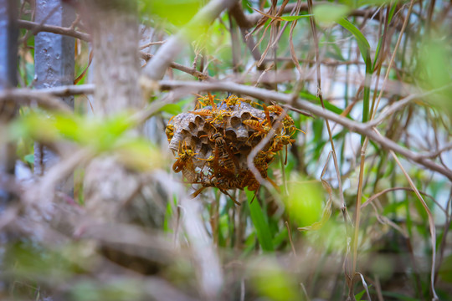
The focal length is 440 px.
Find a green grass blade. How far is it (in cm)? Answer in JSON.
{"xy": [367, 61], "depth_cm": 43.0}
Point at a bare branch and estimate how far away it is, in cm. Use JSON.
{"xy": [53, 29], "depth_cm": 38.6}
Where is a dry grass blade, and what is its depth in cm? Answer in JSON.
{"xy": [326, 206], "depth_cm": 40.0}
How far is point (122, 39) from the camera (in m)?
0.252
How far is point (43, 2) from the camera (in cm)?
42.4
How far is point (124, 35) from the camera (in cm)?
25.2
